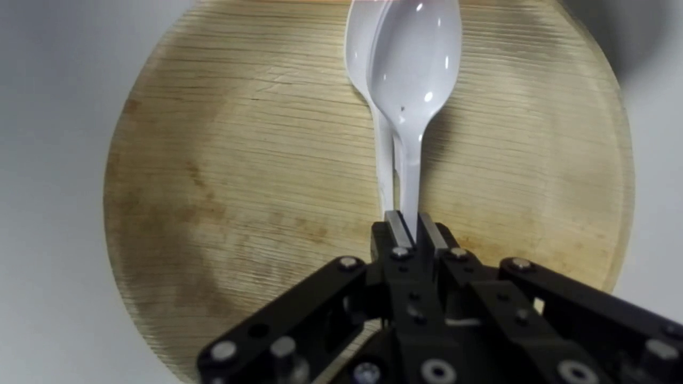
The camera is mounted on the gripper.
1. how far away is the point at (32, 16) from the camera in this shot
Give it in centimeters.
I'd say 20cm.
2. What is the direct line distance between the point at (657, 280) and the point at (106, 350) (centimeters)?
Approximately 37cm.
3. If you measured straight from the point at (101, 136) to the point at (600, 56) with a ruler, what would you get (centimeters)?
Estimated: 27cm.
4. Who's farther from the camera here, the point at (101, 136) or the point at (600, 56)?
The point at (101, 136), it's more distant.
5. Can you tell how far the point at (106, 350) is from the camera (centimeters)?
Roughly 25cm.
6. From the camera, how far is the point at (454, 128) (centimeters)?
That's 20cm.
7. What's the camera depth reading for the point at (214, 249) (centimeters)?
Maybe 19cm.
